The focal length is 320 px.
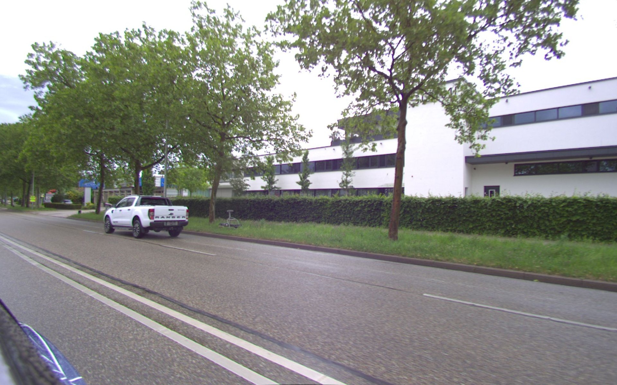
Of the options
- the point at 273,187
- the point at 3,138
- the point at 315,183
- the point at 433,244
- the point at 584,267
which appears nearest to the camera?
the point at 584,267

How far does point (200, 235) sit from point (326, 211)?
705 centimetres

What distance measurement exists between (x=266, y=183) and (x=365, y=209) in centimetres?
2868

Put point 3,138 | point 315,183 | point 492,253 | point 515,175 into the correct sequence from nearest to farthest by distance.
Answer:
point 492,253
point 515,175
point 315,183
point 3,138

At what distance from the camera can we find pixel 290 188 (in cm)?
4114

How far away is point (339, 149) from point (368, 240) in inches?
1022

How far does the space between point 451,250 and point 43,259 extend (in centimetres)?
1085

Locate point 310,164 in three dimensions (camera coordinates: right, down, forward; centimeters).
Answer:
(81, -299, 3698)

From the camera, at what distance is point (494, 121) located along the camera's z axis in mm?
11745

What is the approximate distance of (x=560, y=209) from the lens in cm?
1173

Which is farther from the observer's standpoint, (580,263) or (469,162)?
(469,162)

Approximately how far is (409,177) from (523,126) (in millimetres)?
9185

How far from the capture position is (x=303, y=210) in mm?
19707

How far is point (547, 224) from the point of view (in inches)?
470

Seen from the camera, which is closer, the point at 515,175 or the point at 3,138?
the point at 515,175

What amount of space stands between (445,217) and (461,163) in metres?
13.0

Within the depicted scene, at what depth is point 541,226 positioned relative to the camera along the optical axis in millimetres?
12108

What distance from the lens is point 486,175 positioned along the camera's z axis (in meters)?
26.3

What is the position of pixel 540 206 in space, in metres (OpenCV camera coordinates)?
(8.95, 0.54, 12.09)

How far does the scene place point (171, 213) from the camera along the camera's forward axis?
1219 centimetres

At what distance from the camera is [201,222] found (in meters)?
13.2

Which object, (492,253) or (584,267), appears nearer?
(584,267)

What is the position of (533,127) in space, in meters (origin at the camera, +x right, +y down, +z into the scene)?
(17.39, -4.70, 24.30)
